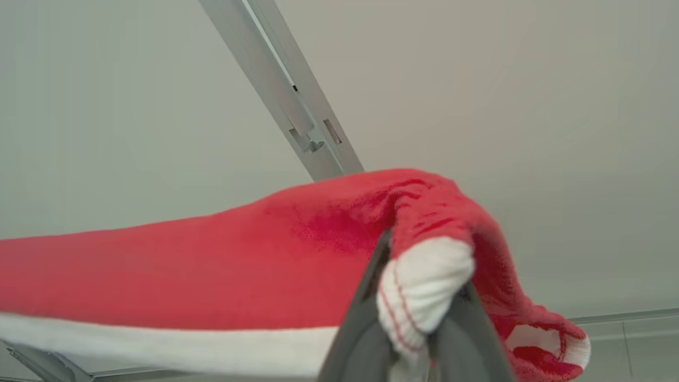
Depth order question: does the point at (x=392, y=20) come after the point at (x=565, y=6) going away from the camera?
Yes.
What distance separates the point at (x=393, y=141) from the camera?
20.5 in.
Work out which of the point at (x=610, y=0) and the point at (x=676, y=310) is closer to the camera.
The point at (x=610, y=0).
